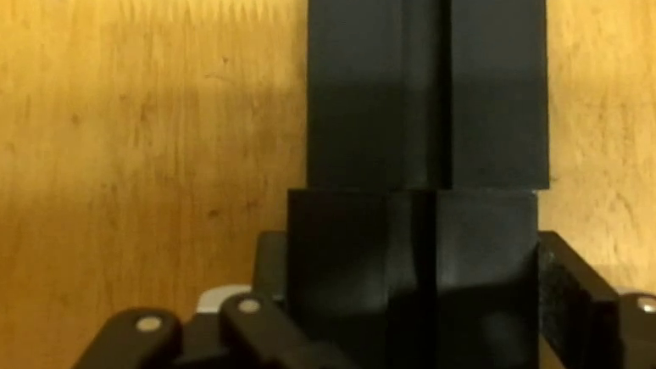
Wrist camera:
* **nearer item, the spot at <376, 356> vs the spot at <628, 24>:** the spot at <376, 356>
* **estimated depth of the spot at <558, 124>:** 18 cm
* **depth of the spot at <61, 33>:** 17 cm
* **Distance (the spot at <61, 33>, the spot at <558, 124>):** 14 cm
